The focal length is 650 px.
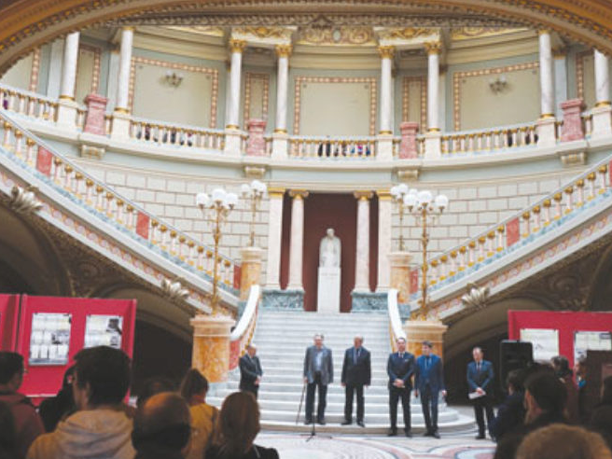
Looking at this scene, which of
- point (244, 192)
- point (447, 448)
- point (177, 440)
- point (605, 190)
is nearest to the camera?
point (177, 440)

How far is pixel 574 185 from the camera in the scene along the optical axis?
10818mm

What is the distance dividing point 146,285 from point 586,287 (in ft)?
26.1

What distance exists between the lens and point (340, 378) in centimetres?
1048

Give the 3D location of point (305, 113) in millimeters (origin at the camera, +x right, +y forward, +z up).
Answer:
(-9, 18363, 3289)

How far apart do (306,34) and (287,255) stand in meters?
6.27

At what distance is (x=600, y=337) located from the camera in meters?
8.40

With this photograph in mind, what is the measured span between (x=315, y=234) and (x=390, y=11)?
1081cm

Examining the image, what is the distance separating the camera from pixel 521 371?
4359mm

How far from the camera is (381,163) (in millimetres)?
16108

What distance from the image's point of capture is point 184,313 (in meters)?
13.6

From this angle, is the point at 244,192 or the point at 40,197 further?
the point at 244,192

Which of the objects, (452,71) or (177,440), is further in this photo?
(452,71)

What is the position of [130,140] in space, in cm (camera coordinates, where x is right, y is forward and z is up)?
(-423, 1577, 214)

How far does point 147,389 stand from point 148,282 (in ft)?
29.4

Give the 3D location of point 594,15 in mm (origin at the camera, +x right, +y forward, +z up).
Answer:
(2531, 5593, 1877)

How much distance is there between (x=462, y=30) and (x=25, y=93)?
36.1 ft

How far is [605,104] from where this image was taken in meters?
14.0

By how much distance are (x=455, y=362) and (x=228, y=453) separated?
12.6 meters

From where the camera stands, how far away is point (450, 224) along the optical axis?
15956 mm

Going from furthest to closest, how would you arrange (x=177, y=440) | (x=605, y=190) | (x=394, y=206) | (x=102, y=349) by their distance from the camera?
1. (x=394, y=206)
2. (x=605, y=190)
3. (x=102, y=349)
4. (x=177, y=440)

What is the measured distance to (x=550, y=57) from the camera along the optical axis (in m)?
15.7

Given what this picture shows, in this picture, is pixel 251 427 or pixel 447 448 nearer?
pixel 251 427
